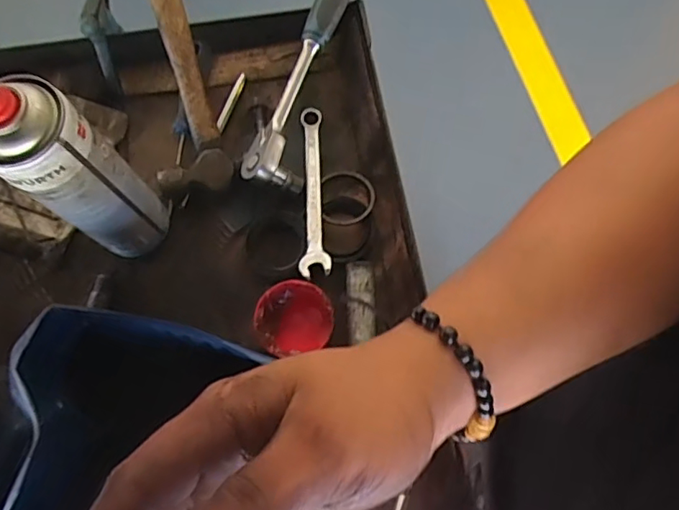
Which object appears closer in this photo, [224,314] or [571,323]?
[571,323]

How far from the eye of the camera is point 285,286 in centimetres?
47.7

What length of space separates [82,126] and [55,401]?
0.23 meters

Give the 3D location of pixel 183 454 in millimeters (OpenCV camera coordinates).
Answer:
(-51, 65, 185)

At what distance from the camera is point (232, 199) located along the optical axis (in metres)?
0.54

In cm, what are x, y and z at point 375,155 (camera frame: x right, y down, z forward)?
(3.5, -9.6, 54.5)

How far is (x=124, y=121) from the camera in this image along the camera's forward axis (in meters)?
0.55

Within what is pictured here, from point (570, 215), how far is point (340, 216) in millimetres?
283

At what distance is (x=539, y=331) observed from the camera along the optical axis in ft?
0.81

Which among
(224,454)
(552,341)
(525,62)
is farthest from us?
(525,62)

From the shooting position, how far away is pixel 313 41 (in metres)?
0.52

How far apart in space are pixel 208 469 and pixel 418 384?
80 millimetres

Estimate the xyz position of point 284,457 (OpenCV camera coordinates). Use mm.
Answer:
(-17, 63, 176)

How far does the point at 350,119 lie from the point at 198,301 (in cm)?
23.2

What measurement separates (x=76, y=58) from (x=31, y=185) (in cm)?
24.1

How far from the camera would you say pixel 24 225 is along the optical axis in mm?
514

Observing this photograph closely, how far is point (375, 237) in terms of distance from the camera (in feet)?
1.75

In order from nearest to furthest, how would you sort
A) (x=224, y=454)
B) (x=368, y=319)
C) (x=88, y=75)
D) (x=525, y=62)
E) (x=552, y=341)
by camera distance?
(x=224, y=454), (x=552, y=341), (x=368, y=319), (x=88, y=75), (x=525, y=62)

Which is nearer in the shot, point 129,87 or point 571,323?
point 571,323

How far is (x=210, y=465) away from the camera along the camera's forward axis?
190mm

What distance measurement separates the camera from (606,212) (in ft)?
0.88

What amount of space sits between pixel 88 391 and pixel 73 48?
327mm

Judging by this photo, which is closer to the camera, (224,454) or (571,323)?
(224,454)
